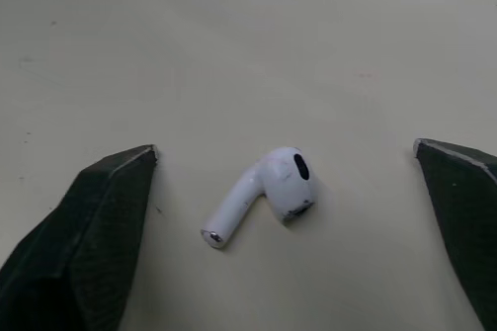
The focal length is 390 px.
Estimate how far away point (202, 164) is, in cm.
10.7
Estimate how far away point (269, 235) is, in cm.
9.7
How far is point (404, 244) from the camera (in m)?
0.096
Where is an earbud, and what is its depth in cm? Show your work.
Location: (280, 177)
Edges: (207, 222), (309, 171)
Size in the image = sqrt((309 - 207)^2 + (222 - 171)^2) = 114 px
Actual size: about 3.0 cm
Distance from the camera = focal length * actual size / size in the image = 390 * 3.0 / 114 = 10.3 cm
